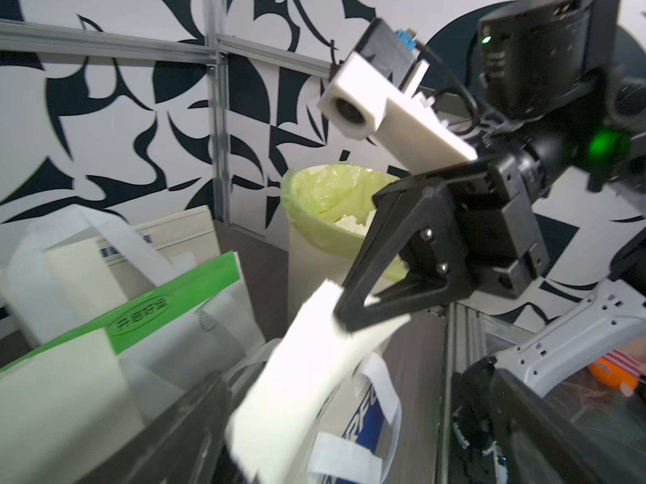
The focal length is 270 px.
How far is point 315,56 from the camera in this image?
0.60 m

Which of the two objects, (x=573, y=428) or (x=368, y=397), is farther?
(x=368, y=397)

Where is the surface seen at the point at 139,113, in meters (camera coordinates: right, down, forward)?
(-0.372, -0.251, 0.599)

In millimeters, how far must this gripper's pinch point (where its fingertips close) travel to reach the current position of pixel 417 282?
82

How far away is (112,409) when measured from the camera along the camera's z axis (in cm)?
22.9

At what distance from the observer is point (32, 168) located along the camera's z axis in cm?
49.1

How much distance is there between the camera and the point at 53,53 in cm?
45.7

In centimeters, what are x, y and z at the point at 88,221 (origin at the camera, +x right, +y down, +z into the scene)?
(-24.0, -2.1, 31.2)

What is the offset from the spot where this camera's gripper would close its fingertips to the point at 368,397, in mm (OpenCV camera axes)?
(41, 115, 209)

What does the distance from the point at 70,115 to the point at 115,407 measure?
499 mm

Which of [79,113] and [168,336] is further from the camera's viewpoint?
[79,113]

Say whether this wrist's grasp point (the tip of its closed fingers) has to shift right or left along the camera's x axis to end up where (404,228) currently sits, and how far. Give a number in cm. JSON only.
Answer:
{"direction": "right", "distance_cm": 3.2}

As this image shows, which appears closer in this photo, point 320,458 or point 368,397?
point 320,458

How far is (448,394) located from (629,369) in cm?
41.1

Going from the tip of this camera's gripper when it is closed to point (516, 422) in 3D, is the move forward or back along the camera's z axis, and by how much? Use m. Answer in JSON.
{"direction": "back", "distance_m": 0.021}

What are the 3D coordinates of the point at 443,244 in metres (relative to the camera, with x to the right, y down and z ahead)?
(0.068, 0.001, 0.145)

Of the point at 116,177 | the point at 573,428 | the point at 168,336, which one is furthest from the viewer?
the point at 116,177

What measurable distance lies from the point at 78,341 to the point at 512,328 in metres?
0.81

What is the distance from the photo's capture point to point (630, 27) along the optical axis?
363mm

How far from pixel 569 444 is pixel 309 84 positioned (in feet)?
2.30

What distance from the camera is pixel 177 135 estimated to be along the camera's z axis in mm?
692

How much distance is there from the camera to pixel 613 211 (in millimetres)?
475

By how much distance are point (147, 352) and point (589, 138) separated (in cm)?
37.7

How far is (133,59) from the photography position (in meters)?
0.55

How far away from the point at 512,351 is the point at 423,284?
31.9 cm

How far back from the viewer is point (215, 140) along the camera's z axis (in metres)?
0.79

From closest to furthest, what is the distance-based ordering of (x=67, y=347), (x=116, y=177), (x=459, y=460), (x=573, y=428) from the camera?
(x=573, y=428)
(x=67, y=347)
(x=459, y=460)
(x=116, y=177)
